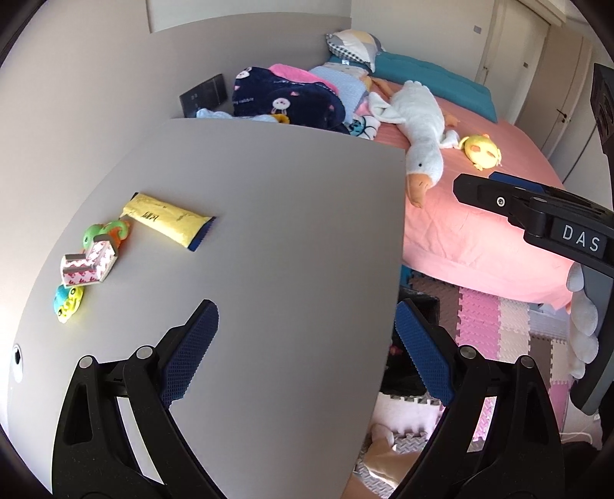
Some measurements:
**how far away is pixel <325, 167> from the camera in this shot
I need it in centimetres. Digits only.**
30.8

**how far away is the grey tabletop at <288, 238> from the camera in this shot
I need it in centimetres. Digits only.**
24.1

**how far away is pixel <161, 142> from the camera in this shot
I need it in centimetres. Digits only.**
35.5

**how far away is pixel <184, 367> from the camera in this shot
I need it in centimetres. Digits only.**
7.2

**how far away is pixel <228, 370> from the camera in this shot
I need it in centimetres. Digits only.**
16.7

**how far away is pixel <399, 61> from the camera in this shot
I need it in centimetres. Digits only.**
128.6

